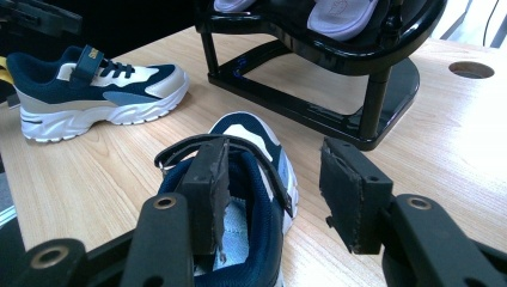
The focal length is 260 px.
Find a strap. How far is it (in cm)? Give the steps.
Pixel: (92, 56)
Edges: (76, 87), (95, 49)
Size in the image = sqrt((95 - 76)**2 + (87 - 49)**2) = 42 px
Physical size ~ 5.3 cm
Distance = focal length * physical size / size in the image = 260 * 5.3 / 42 = 32.8 cm
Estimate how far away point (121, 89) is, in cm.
32.4
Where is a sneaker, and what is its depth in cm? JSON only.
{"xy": [81, 90], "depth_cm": 31.1}
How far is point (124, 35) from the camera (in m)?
0.719
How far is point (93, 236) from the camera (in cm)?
23.0
